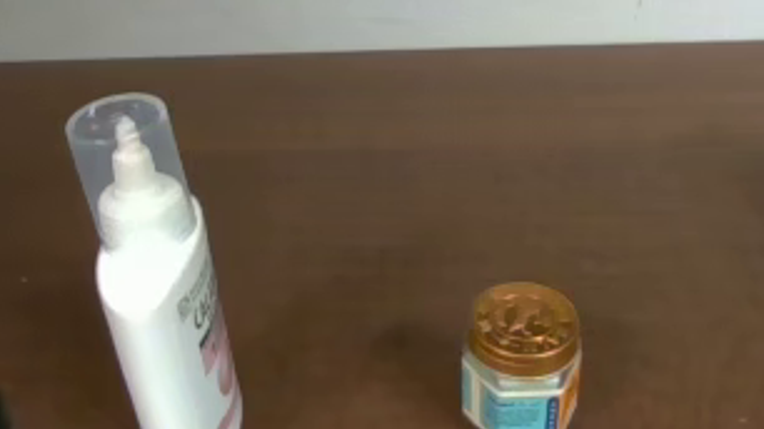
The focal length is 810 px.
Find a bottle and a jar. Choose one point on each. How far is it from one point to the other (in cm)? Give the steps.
Bottle: at (156, 268), depth ≈ 24.0 cm
Jar: at (523, 347), depth ≈ 28.0 cm
Offset across the image ≈ 11.9 cm
Depth offset = 28.0 − 24.0 = 4.0 cm
Total distance = √(offset across the image² + depth offset²) = √(11.9² + 4.0²) = 12.6 cm
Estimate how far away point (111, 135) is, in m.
0.239
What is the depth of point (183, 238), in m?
0.245
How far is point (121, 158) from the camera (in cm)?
23.5
